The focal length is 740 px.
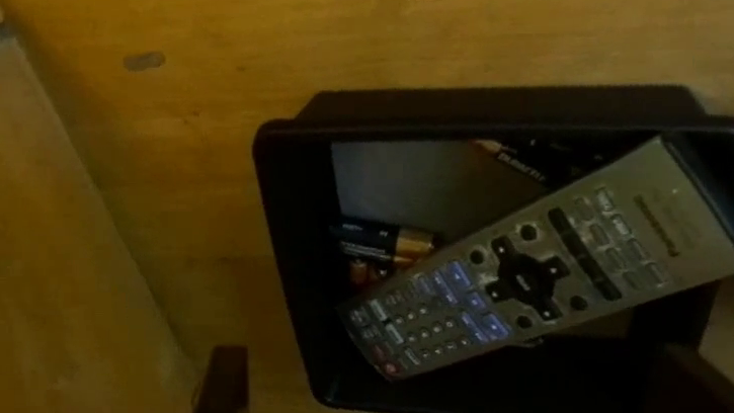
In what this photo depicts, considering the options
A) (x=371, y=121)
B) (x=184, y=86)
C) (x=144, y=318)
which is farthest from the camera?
(x=144, y=318)

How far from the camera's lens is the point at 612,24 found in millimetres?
276

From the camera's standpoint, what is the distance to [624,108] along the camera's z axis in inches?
10.19

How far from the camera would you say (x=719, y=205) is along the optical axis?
225 mm

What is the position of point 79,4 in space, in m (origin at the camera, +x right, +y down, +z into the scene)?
(-0.117, -0.082, 0.303)

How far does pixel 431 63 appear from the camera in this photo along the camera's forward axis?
29.6 cm

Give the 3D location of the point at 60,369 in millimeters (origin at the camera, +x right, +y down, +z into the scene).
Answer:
(-143, 76, 331)

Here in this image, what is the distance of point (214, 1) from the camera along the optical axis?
0.962ft

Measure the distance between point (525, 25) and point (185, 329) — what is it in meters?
0.258

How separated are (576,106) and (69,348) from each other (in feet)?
0.807

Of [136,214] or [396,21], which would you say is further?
[136,214]

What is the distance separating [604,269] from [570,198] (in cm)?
2.7

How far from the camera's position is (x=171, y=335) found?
42.7 cm

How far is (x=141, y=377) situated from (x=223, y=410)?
29.5 cm

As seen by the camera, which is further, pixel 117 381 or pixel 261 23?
pixel 117 381

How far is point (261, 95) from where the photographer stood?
0.317m

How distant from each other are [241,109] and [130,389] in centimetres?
17.0

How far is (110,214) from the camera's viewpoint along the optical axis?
37.3 cm

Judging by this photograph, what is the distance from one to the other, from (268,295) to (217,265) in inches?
1.29

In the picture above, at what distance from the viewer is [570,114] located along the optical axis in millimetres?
259

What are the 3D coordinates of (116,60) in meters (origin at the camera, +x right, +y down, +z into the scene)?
(-0.107, -0.062, 0.317)

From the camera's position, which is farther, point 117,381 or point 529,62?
point 117,381

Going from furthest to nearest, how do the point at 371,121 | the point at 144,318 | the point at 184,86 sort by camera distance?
the point at 144,318, the point at 184,86, the point at 371,121
